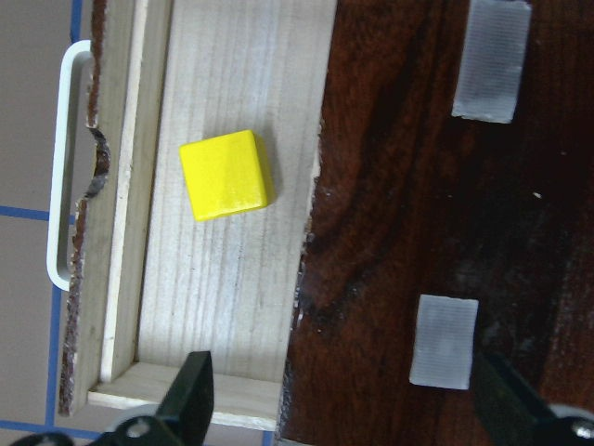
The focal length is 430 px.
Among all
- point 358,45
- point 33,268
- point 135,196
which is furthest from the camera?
point 33,268

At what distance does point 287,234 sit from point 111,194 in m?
0.117

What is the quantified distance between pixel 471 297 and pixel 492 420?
0.384 feet

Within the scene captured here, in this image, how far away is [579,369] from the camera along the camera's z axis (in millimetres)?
243

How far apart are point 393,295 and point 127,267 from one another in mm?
174

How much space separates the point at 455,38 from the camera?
21.6cm

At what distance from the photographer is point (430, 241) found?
9.18 inches

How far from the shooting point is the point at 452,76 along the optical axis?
21.9 centimetres

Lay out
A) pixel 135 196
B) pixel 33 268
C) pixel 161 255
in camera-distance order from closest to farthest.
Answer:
pixel 135 196 → pixel 161 255 → pixel 33 268

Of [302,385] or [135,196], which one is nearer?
[302,385]

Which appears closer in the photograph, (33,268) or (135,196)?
(135,196)

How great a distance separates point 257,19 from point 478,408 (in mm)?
266

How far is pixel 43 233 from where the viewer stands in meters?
0.437

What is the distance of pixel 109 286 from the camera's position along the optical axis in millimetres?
279

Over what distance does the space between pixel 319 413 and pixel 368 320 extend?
0.201 ft

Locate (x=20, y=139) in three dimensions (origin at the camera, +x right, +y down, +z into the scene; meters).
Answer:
(-0.284, -0.082, 0.432)

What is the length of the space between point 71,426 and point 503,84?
520mm

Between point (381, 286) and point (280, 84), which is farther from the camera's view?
point (280, 84)

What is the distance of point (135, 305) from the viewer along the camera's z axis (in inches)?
12.29

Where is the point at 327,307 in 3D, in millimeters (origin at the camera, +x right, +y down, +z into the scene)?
(12, 46, 235)

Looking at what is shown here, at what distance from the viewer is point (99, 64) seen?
23.7cm

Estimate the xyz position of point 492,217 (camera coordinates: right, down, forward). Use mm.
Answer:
(101, -2, 233)

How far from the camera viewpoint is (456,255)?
23.5 cm
